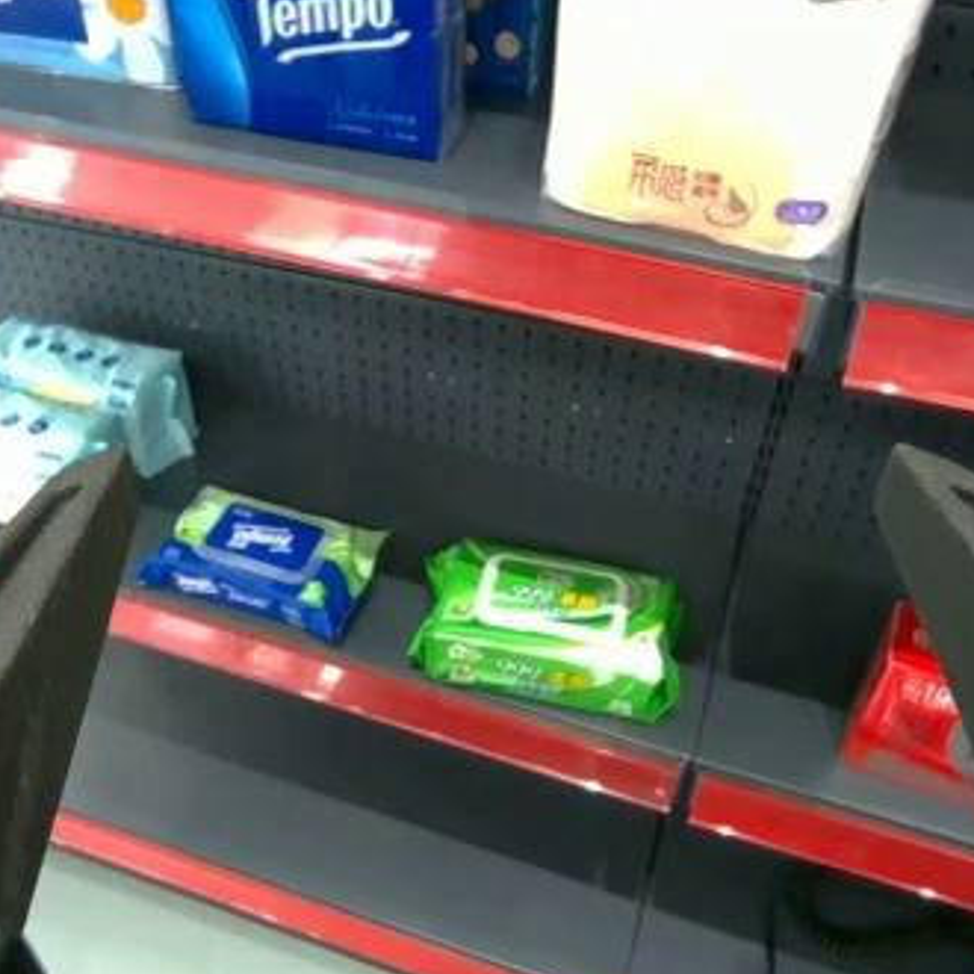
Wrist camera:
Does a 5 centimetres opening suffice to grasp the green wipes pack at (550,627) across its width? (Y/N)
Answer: N
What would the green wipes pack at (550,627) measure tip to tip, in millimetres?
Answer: 174 millimetres
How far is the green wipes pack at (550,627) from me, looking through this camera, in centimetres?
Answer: 69.4 centimetres
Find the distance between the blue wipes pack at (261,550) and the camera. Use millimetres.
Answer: 766 millimetres
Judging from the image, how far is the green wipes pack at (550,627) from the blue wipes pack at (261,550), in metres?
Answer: 0.239 metres
